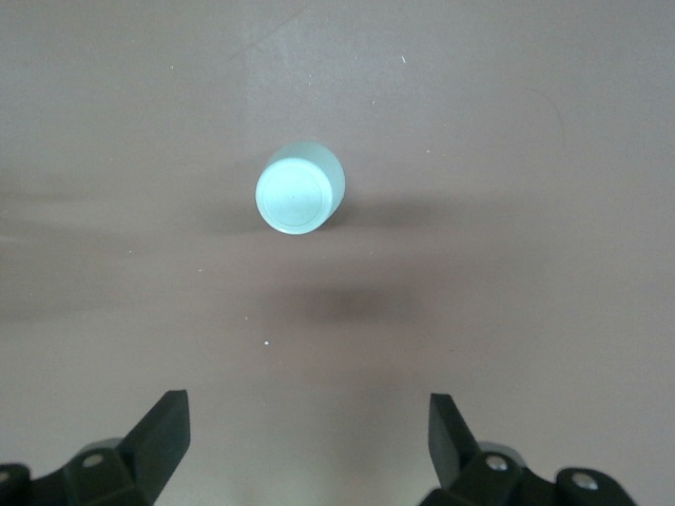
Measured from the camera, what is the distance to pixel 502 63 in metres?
0.344

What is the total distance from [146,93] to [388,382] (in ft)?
1.201

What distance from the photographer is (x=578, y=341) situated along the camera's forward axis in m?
0.421

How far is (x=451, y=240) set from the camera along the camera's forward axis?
39.1 cm

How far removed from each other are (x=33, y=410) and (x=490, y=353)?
0.510 metres

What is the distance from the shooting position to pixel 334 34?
339 millimetres

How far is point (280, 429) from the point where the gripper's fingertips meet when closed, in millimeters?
332

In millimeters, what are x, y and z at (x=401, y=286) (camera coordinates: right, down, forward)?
(61, 31, 405)

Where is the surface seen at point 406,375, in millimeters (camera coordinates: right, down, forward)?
(71, 130, 436)

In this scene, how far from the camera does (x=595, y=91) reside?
1.146 feet

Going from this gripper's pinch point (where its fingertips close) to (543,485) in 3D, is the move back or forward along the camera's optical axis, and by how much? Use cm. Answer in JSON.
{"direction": "back", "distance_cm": 6.1}

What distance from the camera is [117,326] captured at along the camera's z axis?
423 mm

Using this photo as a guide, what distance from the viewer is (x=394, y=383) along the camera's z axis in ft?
1.440

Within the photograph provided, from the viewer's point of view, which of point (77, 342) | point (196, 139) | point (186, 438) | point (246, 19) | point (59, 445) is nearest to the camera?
point (186, 438)

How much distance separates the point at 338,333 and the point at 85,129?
0.304m

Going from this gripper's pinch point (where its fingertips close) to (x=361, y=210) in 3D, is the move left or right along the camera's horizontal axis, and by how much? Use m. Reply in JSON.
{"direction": "right", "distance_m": 0.031}

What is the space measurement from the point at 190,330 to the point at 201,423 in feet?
0.384

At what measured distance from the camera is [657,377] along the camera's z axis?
0.433 metres

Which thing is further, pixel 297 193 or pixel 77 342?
pixel 77 342

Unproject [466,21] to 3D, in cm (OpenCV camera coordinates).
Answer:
(10.5, -19.3, 33.4)

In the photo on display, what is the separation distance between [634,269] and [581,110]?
6.56 inches

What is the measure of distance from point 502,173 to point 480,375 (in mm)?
214

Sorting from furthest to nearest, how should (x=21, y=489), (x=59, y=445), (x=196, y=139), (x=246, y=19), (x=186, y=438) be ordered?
(x=59, y=445), (x=196, y=139), (x=246, y=19), (x=186, y=438), (x=21, y=489)

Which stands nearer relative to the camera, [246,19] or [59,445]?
[246,19]

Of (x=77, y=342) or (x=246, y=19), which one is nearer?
(x=246, y=19)

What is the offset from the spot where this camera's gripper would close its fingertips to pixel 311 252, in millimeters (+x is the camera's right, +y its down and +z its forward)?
(-17, -62, 232)

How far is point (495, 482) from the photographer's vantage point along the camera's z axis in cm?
9.8
